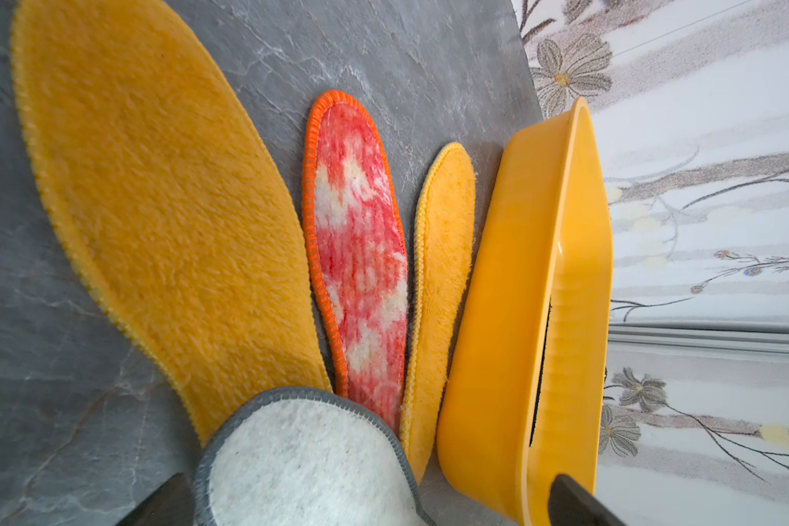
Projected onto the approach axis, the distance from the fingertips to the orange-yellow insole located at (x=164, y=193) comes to 5.4cm.
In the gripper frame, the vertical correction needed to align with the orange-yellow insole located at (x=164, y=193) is 6.5cm up.
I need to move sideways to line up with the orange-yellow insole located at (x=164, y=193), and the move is 6.9cm left.
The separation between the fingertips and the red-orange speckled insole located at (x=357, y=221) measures 12.4cm.
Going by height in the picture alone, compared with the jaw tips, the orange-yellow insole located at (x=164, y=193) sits higher.
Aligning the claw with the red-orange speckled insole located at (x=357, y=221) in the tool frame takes 0.9cm left and 3.9cm up.
